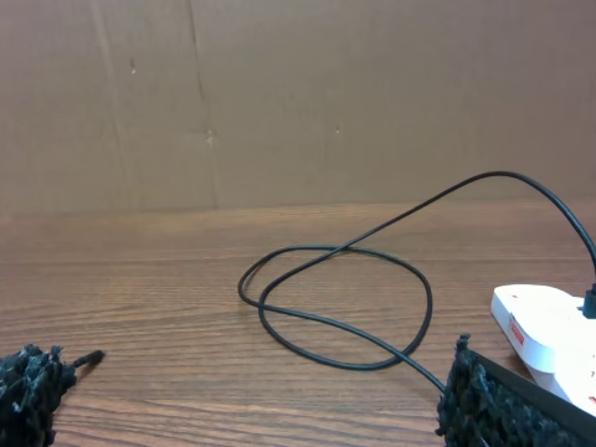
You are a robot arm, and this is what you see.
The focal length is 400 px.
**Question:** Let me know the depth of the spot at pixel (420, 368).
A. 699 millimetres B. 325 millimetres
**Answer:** B

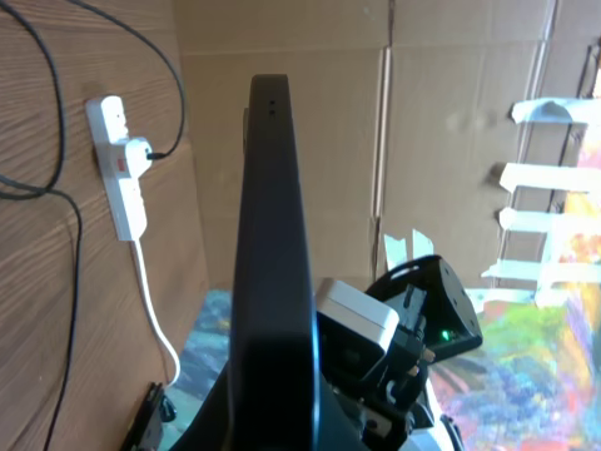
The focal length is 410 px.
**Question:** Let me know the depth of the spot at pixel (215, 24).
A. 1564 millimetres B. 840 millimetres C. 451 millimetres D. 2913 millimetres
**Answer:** B

